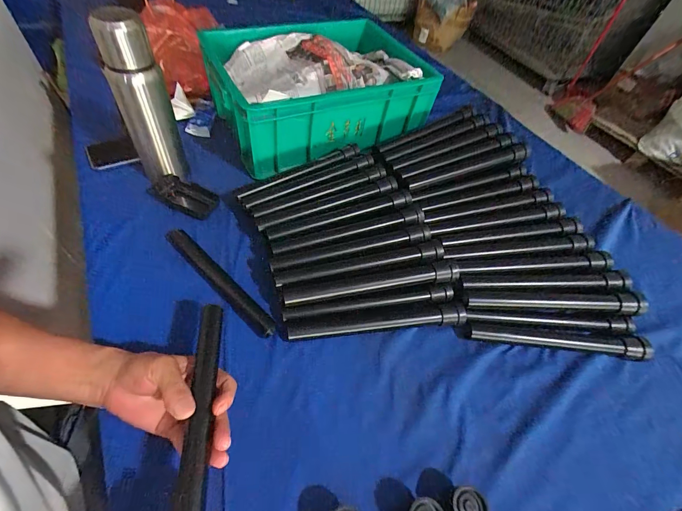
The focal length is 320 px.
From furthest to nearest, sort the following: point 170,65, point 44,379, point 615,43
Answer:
1. point 615,43
2. point 170,65
3. point 44,379

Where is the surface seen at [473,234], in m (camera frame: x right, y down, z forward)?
(0.210, -0.033, 0.524)

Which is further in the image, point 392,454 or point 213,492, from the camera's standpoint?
point 392,454

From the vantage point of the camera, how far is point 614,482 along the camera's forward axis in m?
0.368

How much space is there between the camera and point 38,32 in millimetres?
916

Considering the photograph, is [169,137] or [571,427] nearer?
[571,427]

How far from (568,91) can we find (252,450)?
2.876m

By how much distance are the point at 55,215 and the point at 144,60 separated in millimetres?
790

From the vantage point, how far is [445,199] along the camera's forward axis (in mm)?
560

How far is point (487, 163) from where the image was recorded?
23.27 inches

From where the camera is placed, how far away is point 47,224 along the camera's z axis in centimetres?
85.4

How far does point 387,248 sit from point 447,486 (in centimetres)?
29.5

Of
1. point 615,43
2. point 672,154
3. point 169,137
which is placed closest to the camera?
point 169,137

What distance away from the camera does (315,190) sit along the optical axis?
534 millimetres

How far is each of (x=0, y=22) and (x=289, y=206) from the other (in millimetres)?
1095

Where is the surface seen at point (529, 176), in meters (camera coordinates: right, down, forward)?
(0.343, -0.144, 0.608)

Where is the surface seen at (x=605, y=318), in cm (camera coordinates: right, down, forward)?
(37.1, 8.9, 46.7)

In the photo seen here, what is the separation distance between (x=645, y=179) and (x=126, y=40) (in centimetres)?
245.2

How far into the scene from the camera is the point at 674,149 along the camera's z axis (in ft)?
5.682

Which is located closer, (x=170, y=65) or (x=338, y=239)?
(x=338, y=239)

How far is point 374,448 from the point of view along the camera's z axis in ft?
1.169

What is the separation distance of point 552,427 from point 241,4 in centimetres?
129.6

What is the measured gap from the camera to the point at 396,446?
0.360 metres
